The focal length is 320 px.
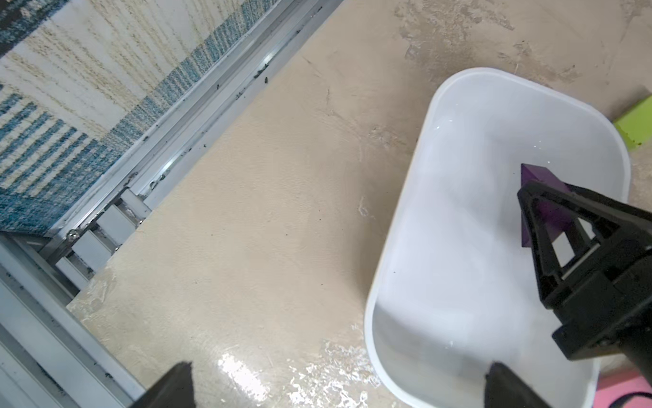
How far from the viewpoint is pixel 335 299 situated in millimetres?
281

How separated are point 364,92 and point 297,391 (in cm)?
25.9

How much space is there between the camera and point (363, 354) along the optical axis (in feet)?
0.899

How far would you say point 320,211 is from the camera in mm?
294

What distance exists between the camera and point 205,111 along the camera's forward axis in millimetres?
336

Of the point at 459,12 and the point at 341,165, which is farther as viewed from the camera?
the point at 459,12

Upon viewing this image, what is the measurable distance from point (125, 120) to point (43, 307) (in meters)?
0.170

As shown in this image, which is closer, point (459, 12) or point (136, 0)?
point (136, 0)

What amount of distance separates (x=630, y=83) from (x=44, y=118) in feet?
1.775

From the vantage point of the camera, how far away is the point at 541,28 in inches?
12.73

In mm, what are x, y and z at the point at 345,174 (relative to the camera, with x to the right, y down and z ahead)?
(18, -26, 299)

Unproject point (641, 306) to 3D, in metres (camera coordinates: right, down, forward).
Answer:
(0.145, 0.044, 0.141)

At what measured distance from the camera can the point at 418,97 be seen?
0.312m

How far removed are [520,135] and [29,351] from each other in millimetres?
462

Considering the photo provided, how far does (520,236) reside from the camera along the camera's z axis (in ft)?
0.940

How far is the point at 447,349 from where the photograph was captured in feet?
0.898

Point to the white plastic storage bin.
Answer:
(394, 239)

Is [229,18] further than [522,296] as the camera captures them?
Yes
